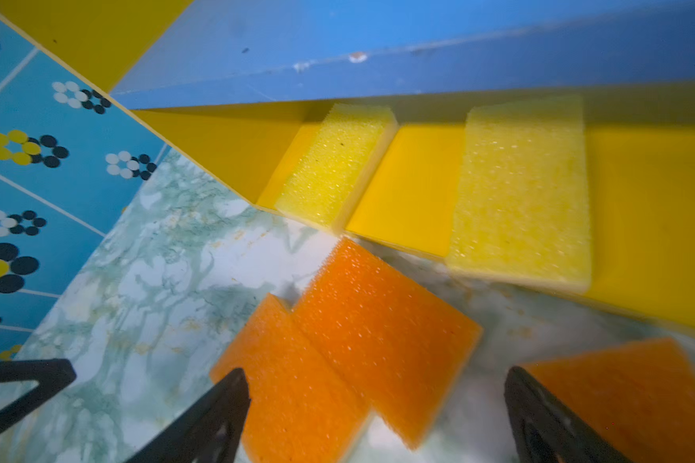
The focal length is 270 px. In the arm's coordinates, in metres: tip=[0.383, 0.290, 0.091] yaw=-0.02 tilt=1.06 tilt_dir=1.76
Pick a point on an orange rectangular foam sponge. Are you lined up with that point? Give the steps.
Orange rectangular foam sponge: at (395, 339)
Spot straight below the gripper: (407, 393)
Offset right in the image ~ -0.004 m
Offset up in the image ~ 0.025 m
Image right, in the arm's axes = (cos(yaw), sin(yaw)) = (cos(-0.02), sin(-0.02)) = (1.000, -0.020)
Image up, in the arm's axes = (-sin(yaw), cos(yaw)) = (0.020, 1.000)
Move = offset right * image right + offset up * image up = -0.004 * (1.000, -0.020) + 0.025 * (0.020, 1.000) = (-0.004, 0.025) m
Target = tip + move = (0.383, 0.290) + (-0.004, 0.025) = (0.379, 0.315) m
Distance to move = sqrt((-0.004)**2 + 0.025**2) = 0.025 m
Lined up (within 0.02 m)? 0.025 >= 0.02, so no
